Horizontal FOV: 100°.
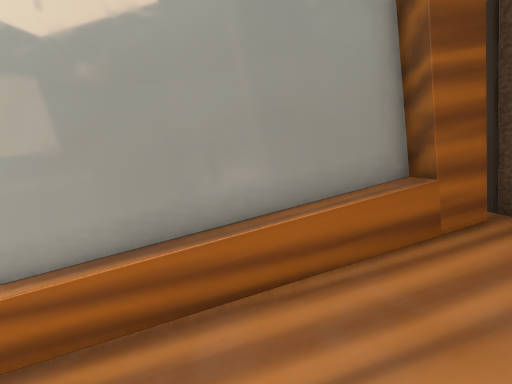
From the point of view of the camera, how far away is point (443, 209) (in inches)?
9.87

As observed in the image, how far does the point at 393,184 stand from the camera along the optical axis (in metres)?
0.260

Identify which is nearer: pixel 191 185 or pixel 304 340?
pixel 304 340

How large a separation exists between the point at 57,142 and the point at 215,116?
0.491 feet

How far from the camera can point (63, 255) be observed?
0.715 feet

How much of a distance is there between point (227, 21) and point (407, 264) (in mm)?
304

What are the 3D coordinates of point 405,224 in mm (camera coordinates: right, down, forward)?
(170, 37, 244)

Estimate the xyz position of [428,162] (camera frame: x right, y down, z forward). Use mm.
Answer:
(200, -34, 248)

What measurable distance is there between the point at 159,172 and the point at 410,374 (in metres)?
0.249

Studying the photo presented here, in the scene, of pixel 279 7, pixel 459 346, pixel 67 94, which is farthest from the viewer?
pixel 279 7

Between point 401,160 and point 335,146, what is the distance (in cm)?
9.3

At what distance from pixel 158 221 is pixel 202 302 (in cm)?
9.5

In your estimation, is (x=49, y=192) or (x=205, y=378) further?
(x=49, y=192)

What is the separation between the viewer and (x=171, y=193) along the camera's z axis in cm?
22.7

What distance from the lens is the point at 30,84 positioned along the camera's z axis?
19.1cm

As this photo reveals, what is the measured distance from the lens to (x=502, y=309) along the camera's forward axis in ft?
0.500

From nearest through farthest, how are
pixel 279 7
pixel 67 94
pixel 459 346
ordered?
pixel 459 346
pixel 67 94
pixel 279 7

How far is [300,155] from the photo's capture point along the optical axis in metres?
0.246

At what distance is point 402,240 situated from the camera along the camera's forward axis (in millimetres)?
247

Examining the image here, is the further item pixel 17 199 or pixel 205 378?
pixel 17 199

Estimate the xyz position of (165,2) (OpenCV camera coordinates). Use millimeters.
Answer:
(-84, -177, 200)

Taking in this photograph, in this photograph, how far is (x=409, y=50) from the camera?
0.781 feet

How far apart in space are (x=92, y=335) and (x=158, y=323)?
0.058m
